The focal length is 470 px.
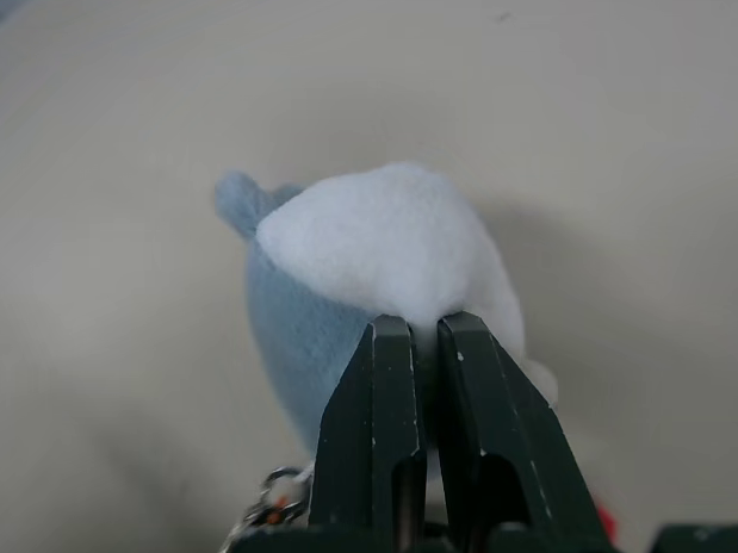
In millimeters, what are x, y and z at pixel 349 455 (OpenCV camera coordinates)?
(-3, 23, 61)

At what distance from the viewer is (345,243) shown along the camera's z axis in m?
0.099

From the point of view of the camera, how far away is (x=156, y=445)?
0.164 m

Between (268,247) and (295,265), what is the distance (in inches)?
0.44

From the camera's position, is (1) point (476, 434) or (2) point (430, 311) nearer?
(1) point (476, 434)

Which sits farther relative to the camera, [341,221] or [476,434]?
[341,221]

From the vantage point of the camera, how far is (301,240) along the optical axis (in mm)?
105

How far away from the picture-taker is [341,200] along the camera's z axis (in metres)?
0.105

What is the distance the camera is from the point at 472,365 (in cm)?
7.4

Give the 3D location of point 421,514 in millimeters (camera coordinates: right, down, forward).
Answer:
(7, 33, 64)

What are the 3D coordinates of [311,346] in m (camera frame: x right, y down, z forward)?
(-0.014, 0.017, 0.115)

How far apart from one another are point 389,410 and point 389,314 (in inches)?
1.23

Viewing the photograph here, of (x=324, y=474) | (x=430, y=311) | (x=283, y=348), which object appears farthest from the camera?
(x=283, y=348)

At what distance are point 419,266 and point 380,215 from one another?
1.4cm

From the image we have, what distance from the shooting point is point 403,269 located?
0.094 m

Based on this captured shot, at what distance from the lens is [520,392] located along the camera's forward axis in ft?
0.232

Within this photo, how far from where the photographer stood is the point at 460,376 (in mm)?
72

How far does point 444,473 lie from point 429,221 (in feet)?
0.160

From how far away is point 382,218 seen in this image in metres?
0.099

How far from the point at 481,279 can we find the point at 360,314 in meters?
0.026

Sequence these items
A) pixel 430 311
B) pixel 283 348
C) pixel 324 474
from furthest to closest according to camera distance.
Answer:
pixel 283 348, pixel 430 311, pixel 324 474

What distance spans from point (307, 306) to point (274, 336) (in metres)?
0.021

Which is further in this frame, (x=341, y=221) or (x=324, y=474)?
(x=341, y=221)
